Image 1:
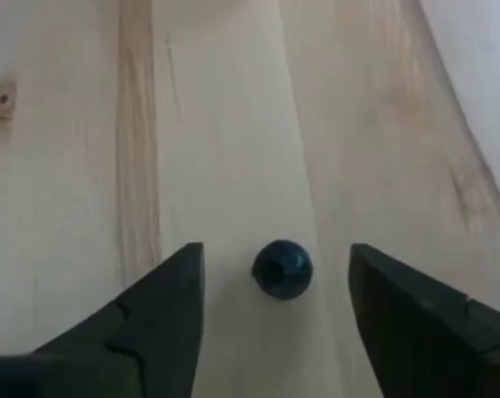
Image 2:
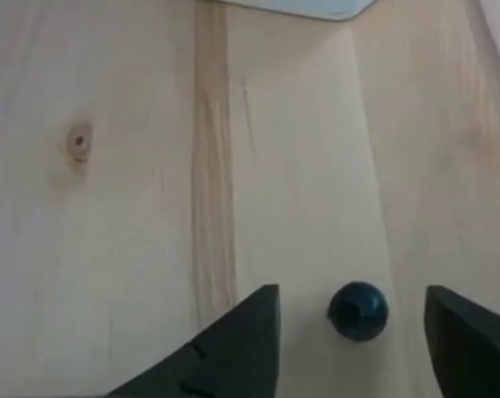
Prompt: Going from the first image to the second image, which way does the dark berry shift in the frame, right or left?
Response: right

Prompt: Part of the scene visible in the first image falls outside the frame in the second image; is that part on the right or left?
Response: right

